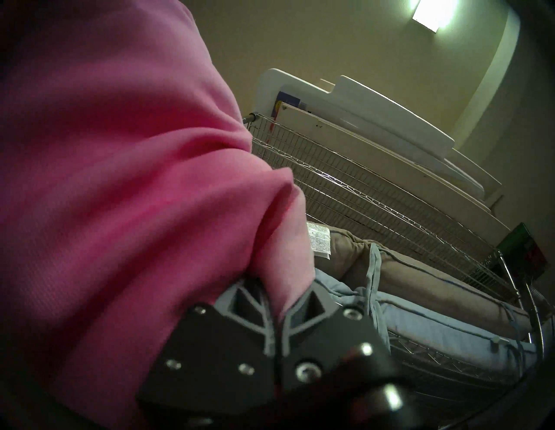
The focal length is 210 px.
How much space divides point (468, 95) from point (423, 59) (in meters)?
0.466

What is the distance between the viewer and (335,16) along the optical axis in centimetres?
138.5

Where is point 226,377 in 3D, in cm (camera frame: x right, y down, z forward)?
(-1.3, 4.4, 5.0)

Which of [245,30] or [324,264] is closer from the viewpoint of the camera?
[324,264]

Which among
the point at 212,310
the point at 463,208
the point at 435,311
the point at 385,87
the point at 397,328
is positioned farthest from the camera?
the point at 385,87

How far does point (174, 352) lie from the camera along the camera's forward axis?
0.189 feet

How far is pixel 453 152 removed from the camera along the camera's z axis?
73.2 cm

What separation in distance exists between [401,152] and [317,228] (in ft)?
1.881

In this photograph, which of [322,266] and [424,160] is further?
[424,160]

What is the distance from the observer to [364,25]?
1346 millimetres

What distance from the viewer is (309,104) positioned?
785mm

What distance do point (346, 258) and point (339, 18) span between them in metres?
1.899

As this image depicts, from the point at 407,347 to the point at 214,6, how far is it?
2642 mm

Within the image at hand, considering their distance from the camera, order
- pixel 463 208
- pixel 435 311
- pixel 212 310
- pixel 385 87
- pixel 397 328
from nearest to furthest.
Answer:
1. pixel 212 310
2. pixel 397 328
3. pixel 435 311
4. pixel 463 208
5. pixel 385 87

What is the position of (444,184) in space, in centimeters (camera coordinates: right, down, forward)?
(62.4, -9.6, 69.5)

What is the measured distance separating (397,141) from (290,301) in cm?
85.2

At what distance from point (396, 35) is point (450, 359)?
6.508 feet

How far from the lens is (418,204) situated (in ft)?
2.479

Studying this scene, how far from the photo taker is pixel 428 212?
754 mm

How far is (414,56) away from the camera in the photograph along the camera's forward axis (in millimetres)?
1330

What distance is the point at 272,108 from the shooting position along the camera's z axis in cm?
83.6

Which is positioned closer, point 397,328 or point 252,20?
point 397,328

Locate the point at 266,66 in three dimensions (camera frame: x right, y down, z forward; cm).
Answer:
(-7.6, -131.2, 178.7)
